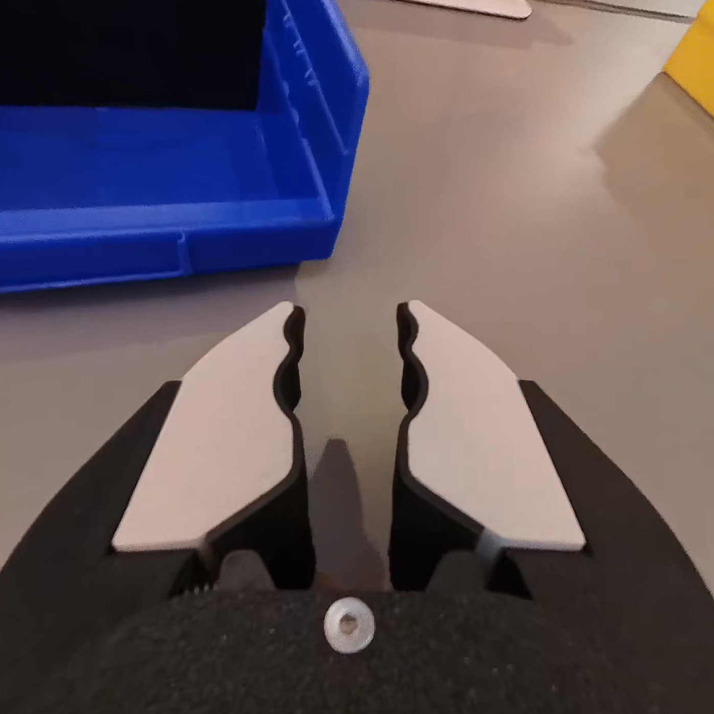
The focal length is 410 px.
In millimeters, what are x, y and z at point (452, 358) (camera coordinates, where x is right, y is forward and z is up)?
(23, 100, 0)

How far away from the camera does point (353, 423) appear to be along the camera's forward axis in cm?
18.6

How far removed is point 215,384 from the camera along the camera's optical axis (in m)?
0.092

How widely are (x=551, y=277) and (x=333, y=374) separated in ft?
0.513

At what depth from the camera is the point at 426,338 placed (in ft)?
0.352

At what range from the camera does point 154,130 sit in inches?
9.55

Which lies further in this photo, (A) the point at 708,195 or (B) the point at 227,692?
(A) the point at 708,195

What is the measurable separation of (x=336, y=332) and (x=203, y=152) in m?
0.143

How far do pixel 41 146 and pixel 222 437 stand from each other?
24.1 centimetres

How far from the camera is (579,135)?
0.345 meters

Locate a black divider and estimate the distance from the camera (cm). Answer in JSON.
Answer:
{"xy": [66, 37], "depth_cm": 20.6}

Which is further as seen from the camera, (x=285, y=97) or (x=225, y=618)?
(x=285, y=97)

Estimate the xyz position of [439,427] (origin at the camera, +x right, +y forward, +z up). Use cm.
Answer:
(1.6, 8.2, -1.3)

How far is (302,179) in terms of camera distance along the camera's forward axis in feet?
0.644

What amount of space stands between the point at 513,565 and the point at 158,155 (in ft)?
0.872

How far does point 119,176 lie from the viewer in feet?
0.728

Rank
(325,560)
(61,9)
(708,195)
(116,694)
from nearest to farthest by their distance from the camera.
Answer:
1. (116,694)
2. (325,560)
3. (61,9)
4. (708,195)

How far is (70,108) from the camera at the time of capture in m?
0.237

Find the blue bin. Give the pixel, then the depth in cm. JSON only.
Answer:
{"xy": [322, 69], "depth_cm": 16.3}
